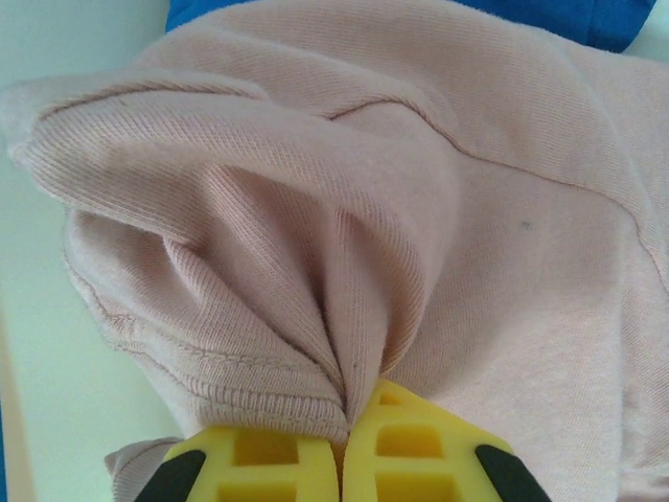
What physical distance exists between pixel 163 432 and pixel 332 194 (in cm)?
35.6

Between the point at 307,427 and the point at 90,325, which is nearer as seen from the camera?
the point at 307,427

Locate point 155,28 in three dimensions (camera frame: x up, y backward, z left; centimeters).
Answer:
(14.6, -26.9, 11.9)

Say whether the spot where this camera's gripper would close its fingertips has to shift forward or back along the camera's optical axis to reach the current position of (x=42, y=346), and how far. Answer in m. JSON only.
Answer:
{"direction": "forward", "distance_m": 0.158}

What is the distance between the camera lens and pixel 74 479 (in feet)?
0.946

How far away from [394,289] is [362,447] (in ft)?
0.088

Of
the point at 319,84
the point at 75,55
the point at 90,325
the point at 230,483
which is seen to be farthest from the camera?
the point at 90,325

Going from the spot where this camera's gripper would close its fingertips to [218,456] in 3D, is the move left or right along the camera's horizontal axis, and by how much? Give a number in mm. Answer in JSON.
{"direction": "left", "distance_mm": 19}

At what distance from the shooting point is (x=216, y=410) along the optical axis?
65 mm

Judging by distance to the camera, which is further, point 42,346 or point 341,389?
point 42,346

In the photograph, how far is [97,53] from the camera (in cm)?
24.5

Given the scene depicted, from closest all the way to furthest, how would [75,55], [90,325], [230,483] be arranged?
[230,483] → [75,55] → [90,325]

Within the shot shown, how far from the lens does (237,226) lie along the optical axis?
2.61 inches

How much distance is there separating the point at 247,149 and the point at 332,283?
26mm

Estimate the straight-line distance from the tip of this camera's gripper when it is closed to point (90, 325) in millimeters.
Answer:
246

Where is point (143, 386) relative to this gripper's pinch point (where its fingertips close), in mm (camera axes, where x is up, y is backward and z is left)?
(-72, -227, 152)

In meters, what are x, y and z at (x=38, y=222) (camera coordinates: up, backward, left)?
(0.016, -0.237, 0.173)

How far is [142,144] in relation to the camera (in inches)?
2.37

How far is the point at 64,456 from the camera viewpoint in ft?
0.912

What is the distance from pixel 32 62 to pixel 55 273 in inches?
4.72

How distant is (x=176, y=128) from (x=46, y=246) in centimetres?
23.6

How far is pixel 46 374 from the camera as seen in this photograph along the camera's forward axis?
0.844 ft

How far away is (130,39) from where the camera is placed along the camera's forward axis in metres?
0.259

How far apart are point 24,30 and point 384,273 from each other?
253 mm

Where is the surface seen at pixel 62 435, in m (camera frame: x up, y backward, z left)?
(-0.124, -0.273, 0.183)

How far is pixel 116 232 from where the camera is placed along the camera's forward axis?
2.74 inches

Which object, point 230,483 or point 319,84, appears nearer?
point 230,483
